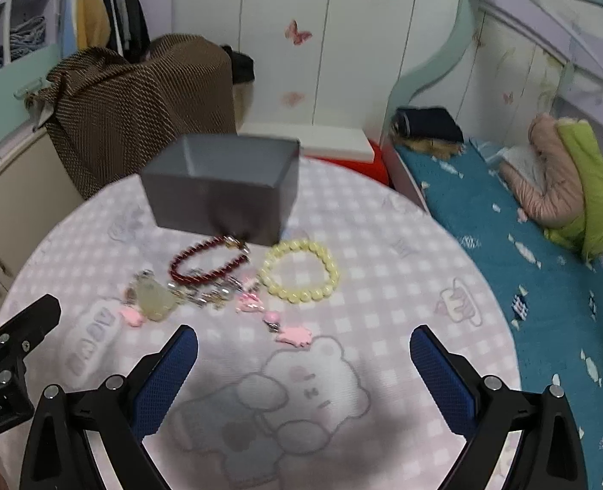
[INFO] the greenish jade pendant seen at column 154, row 302 camera depth: 188 millimetres
[INFO] depth reading for the spot at column 464, row 264: 243 millimetres
[INFO] the spot at column 172, row 146 camera distance: 250 millimetres
